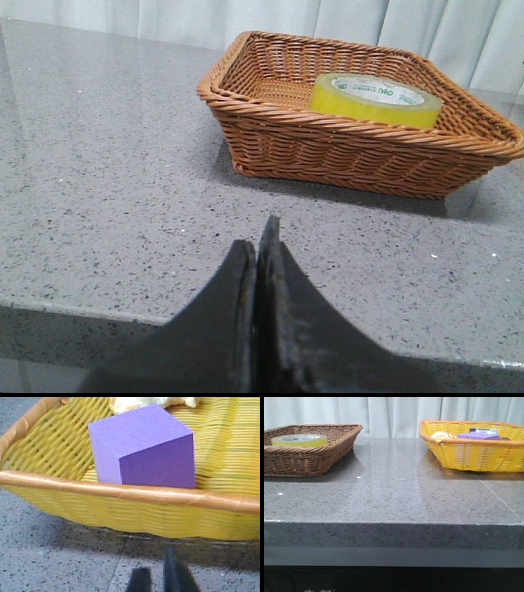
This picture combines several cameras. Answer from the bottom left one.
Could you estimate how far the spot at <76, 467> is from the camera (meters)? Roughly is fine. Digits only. 0.40
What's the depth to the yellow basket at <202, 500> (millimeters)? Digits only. 268
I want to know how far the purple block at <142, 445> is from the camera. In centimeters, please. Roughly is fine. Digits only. 32
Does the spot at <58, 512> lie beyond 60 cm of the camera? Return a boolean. false
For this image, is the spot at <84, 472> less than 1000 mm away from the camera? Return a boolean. true
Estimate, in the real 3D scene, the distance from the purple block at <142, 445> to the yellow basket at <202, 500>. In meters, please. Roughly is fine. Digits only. 0.07
